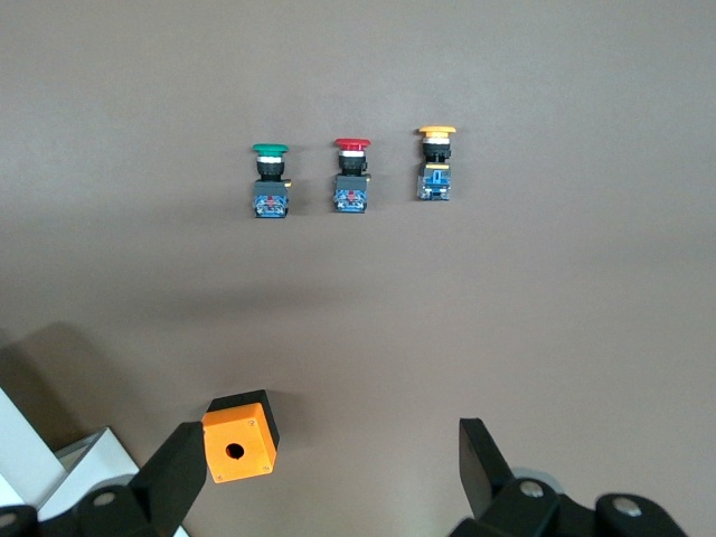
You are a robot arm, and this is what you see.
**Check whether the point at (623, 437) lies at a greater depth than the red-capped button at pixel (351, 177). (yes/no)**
yes

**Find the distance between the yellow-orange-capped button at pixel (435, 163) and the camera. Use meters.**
0.453 meters

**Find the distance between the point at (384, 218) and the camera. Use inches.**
19.7 inches

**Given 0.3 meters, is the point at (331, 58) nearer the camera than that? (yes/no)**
no

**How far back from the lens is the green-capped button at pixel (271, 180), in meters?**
0.464 meters

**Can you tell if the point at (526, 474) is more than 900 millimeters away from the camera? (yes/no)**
no

